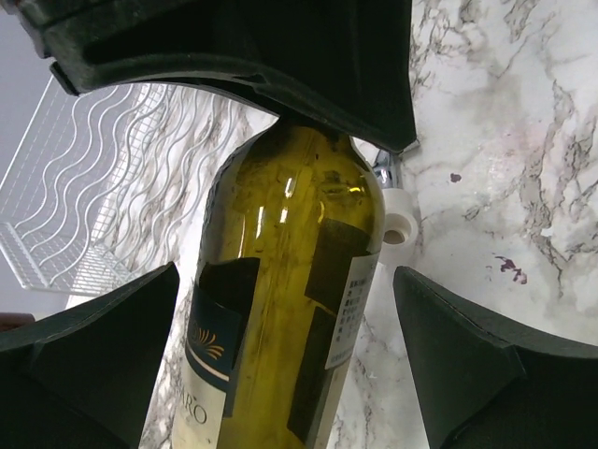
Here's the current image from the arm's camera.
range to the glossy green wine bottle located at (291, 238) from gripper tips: 3 centimeters.
